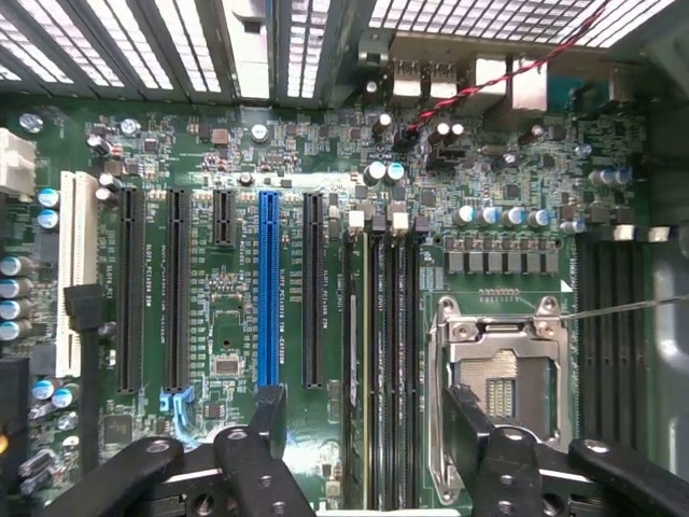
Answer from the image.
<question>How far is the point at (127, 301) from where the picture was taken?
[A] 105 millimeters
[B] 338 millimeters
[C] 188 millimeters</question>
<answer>C</answer>
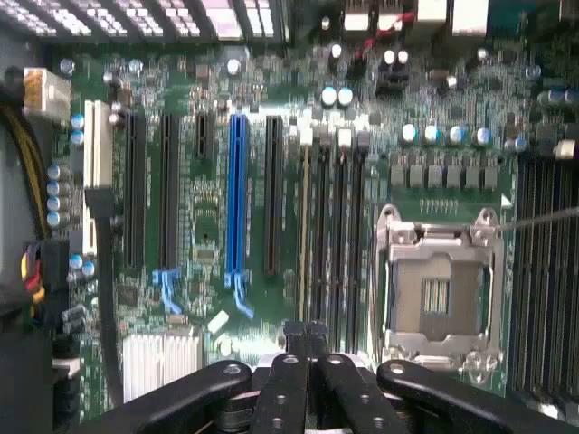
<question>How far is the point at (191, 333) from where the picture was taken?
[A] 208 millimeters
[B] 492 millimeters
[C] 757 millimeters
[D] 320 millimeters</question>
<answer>A</answer>
